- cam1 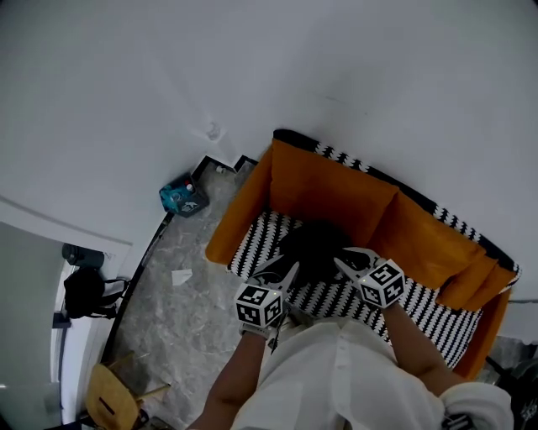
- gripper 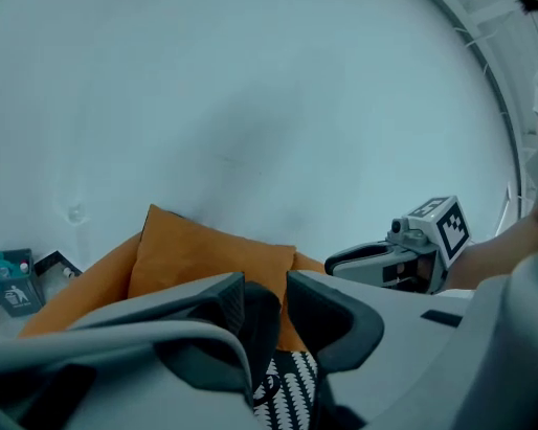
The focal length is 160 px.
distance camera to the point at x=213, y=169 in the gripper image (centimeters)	53.5
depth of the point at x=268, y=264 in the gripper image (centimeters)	50.9
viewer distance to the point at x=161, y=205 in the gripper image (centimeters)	54.5
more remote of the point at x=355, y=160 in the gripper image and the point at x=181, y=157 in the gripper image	point at x=355, y=160 in the gripper image
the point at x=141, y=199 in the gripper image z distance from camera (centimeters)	52.7
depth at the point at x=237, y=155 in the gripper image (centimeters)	53.1
